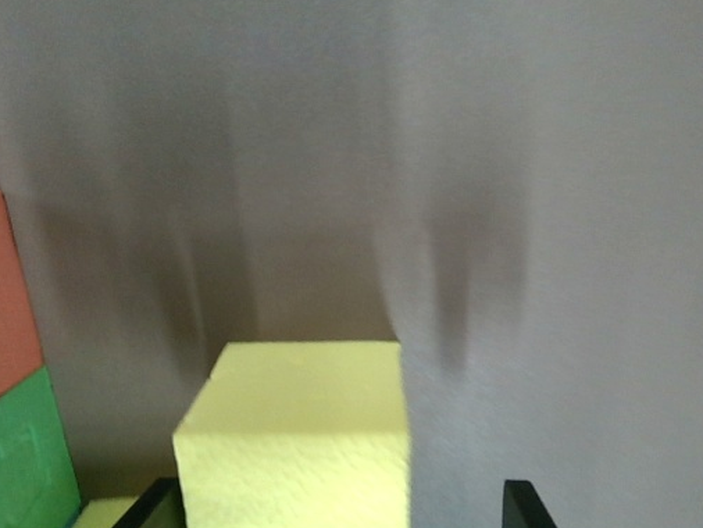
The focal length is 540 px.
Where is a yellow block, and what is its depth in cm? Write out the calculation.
Pixel: (298, 482)
Endpoints: (181, 490), (409, 487)
Apparent size = √((409 - 181)² + (490 - 487)²) = 228 px
Actual size ≈ 5.7 cm
Depth = focal length × actual size / apparent size = 540 × 5.7 / 228 = 13.5 cm
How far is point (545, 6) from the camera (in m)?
0.16
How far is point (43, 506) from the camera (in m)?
0.18
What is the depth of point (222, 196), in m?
0.17
